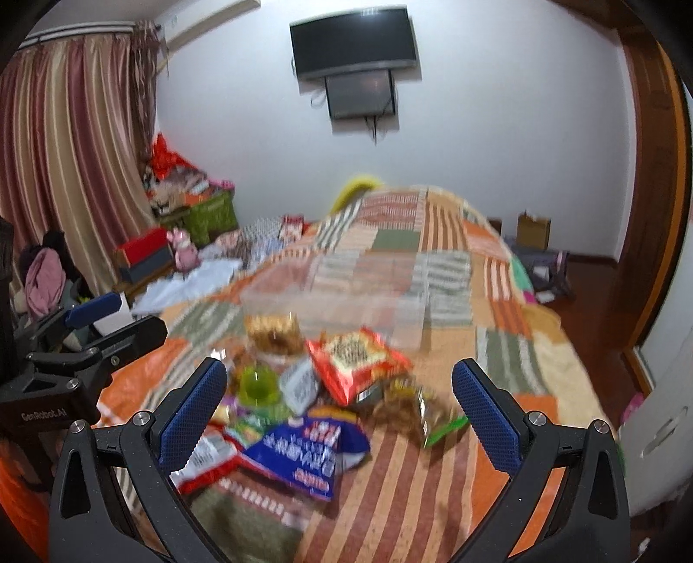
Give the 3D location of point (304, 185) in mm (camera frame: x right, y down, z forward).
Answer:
(-239, -705, 1744)

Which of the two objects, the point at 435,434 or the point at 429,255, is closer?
the point at 435,434

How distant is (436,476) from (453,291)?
37.2 cm

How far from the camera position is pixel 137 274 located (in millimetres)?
1003

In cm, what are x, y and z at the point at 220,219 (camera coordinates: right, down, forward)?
(-85.2, -49.1, 175.9)

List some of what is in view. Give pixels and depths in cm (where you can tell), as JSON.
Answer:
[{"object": "wooden floor", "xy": [602, 312]}, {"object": "blue packet", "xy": [302, 451], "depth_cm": 18.1}, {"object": "clear bin", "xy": [338, 312]}]

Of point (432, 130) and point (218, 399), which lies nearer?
point (218, 399)

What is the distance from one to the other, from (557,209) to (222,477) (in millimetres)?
2122

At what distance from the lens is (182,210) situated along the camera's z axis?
149.8 cm

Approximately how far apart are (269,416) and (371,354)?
12.6cm

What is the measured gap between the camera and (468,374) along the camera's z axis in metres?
0.10

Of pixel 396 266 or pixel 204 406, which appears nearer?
pixel 204 406

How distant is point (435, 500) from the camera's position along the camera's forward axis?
0.516ft

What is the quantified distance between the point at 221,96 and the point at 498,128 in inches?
74.97

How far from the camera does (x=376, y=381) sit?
0.24 metres

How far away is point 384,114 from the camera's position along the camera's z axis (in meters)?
1.31

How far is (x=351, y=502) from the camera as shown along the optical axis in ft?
0.53

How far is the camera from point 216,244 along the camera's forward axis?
1.29 metres
